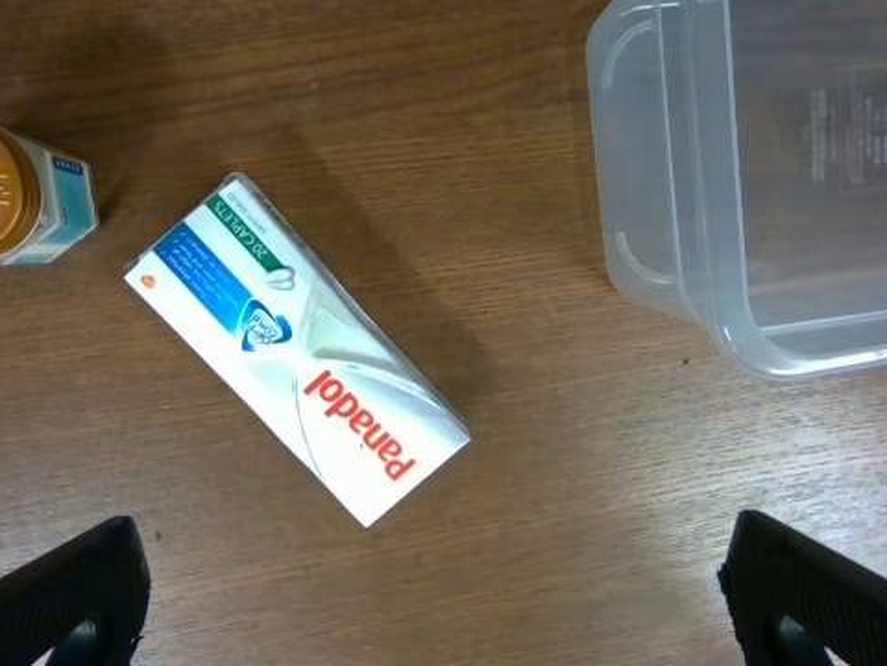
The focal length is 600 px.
Identify whether the white cardboard Panadol box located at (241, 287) is left or right of the gripper in the image.

left

Still short of the white cardboard Panadol box after the jaws advance 2 inches straight ahead? Yes or no?

yes

